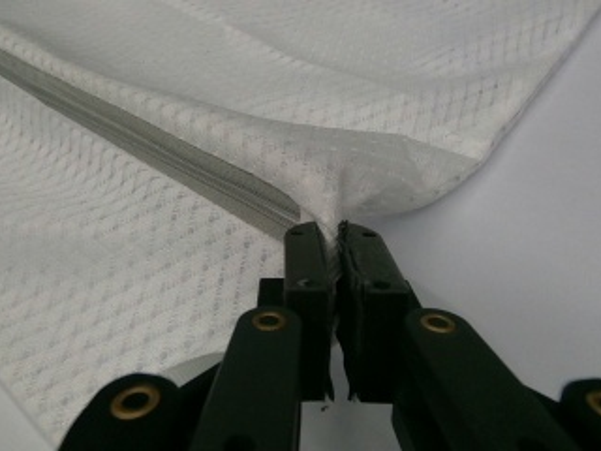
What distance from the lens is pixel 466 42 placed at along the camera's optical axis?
0.659ft

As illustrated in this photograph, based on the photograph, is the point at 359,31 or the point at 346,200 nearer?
the point at 346,200

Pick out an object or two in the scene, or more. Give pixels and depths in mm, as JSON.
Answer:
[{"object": "zipper", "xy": [126, 126], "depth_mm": 166}, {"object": "cloth", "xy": [361, 170], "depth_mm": 132}]

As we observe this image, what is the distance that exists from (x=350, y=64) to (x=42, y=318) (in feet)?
0.541

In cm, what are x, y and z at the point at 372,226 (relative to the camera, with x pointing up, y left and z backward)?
(0.0, -2.4, -13.8)

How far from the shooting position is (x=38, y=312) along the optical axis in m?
0.124

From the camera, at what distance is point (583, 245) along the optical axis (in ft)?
0.458

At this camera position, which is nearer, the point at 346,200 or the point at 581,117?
the point at 346,200

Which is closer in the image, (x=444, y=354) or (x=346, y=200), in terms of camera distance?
(x=444, y=354)

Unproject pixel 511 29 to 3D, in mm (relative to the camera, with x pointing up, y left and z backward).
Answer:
(98, -105, -205)

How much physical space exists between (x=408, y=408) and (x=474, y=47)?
18.7 cm

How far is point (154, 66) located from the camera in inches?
7.96

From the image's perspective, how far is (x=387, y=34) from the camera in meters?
0.208

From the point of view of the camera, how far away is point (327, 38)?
20.9cm

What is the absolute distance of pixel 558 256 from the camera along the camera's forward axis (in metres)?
0.138

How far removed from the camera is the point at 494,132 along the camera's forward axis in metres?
0.166

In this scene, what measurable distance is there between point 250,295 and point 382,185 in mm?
55
